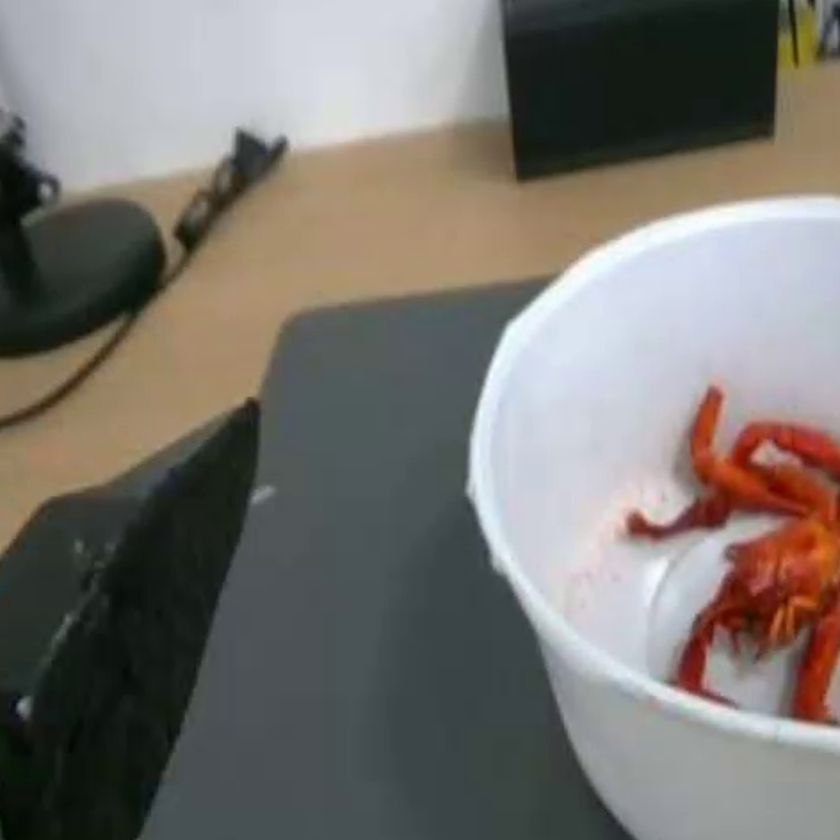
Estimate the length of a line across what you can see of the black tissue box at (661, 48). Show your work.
Physical span ≈ 19.4 cm
Edge pixels: (505, 74), (776, 30)
Apparent span = √((776 − 505)² + (74 − 30)²) = 275 px
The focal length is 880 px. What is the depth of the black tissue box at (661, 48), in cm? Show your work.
Distance from the camera = focal length × physical span / apparent span = 880 × 19.4 / 275 = 62.1 cm
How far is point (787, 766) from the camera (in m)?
0.22
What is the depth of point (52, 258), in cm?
61.5
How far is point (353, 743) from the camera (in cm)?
34.3
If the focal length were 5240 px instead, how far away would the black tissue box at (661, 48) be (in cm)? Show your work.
Distance from the camera = focal length × physical span / apparent span = 5240 × 19.4 / 275 = 369.7 cm
